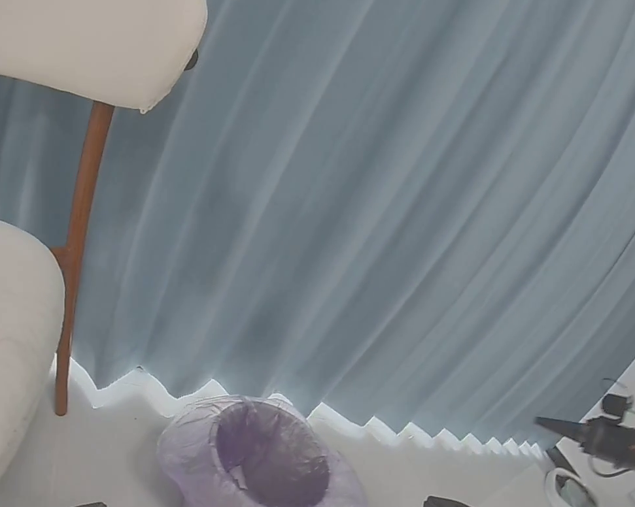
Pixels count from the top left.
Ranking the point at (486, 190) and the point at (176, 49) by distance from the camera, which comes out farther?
The point at (486, 190)
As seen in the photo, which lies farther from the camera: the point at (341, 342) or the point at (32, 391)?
The point at (341, 342)
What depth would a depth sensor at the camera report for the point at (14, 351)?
17.4cm
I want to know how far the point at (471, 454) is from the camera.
124.1cm
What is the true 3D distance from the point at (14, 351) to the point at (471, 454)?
158.9cm
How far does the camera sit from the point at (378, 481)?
85.2cm
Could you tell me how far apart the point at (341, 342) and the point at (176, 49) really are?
74.7cm
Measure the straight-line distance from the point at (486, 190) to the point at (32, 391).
85.2cm
